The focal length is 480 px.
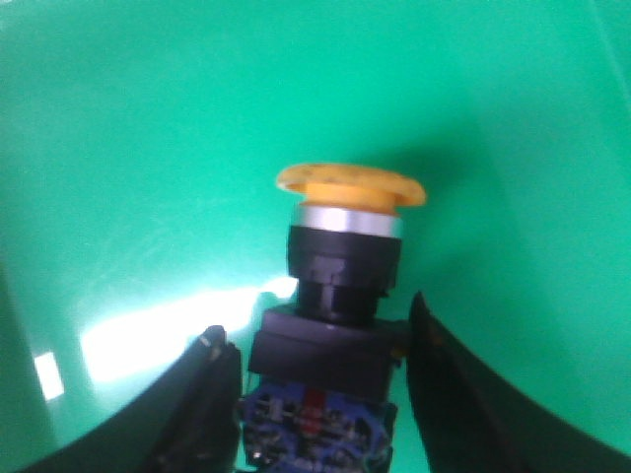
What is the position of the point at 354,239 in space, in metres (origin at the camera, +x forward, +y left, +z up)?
(0.100, -0.009, -0.003)

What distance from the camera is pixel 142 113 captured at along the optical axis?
15.6 cm

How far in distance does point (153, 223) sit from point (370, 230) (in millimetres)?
83

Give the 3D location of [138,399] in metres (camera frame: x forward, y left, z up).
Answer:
(0.082, 0.029, -0.029)

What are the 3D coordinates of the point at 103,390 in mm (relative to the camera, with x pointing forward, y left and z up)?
(154, 66, -52)

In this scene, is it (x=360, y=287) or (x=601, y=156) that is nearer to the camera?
(x=360, y=287)

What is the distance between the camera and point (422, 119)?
15.0cm

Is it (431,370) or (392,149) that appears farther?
(392,149)

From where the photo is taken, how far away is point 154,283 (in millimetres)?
154

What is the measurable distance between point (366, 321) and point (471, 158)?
0.07 metres

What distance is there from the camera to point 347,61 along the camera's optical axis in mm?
152

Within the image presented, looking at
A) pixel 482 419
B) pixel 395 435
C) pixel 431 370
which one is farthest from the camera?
pixel 395 435

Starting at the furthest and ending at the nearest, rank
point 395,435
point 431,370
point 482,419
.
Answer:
point 395,435 → point 431,370 → point 482,419

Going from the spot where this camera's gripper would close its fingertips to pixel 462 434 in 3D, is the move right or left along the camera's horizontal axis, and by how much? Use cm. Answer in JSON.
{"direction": "right", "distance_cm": 2.2}

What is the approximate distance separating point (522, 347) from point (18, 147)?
0.557 ft

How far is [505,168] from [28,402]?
165 mm

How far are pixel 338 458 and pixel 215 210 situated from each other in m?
0.09

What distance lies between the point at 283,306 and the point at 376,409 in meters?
0.03

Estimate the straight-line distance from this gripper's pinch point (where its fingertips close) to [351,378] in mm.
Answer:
22

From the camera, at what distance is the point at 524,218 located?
0.15 m

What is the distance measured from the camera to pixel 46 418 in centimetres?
15.4

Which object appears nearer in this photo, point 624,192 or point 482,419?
point 482,419

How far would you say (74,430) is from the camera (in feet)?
0.51

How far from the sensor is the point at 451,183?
14.9 centimetres

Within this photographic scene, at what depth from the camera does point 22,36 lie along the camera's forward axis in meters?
0.16

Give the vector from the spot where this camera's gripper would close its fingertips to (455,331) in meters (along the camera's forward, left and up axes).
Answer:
(0.030, -0.040, 0.000)

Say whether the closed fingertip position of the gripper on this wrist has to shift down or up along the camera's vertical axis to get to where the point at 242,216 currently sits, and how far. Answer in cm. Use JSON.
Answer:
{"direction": "up", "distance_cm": 3.5}
